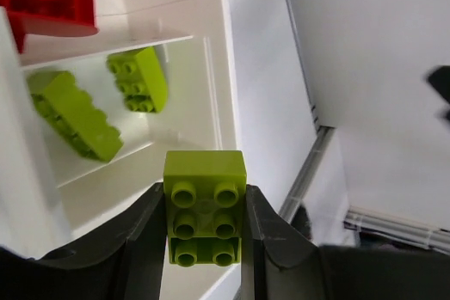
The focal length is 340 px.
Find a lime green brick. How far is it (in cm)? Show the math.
Pixel: (66, 107)
Endpoints: (38, 72), (110, 160)
Apparent span = √((110 - 38)² + (160 - 72)²) = 114 px
True span ≈ 6.9 cm
Depth = focal length × true span / apparent span = 340 × 6.9 / 114 = 20.6 cm
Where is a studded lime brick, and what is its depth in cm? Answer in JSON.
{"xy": [137, 70], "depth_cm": 24.1}
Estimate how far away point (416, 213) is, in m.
0.75
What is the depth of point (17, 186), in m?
0.17
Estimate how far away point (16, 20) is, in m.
0.15
